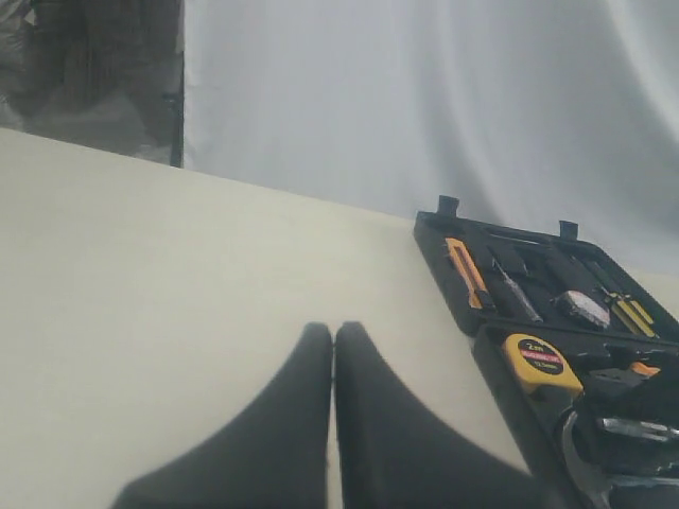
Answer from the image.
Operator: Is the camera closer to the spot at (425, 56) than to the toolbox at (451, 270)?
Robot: No
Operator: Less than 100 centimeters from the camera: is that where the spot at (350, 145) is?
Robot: Yes
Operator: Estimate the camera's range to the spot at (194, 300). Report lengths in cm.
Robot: 39.2 centimeters
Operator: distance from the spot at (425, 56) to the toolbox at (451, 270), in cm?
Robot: 29.4 centimeters
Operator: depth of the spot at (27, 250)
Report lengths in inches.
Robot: 15.6 inches
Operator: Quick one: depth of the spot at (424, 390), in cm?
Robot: 36.2 centimeters
